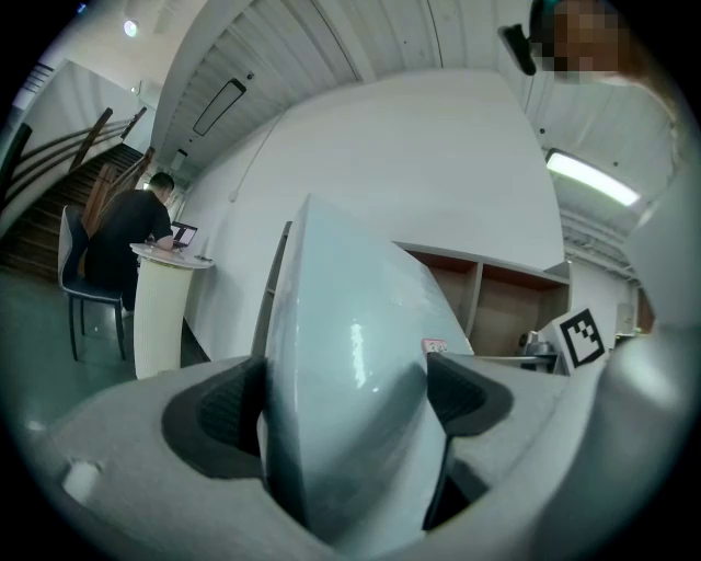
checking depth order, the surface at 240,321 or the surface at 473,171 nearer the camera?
surface at 473,171
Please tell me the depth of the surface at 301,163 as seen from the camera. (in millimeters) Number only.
861
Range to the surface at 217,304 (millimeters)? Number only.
967
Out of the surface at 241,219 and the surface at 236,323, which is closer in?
surface at 236,323
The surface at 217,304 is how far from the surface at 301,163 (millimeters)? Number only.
1084
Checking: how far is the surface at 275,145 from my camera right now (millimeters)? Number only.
1083
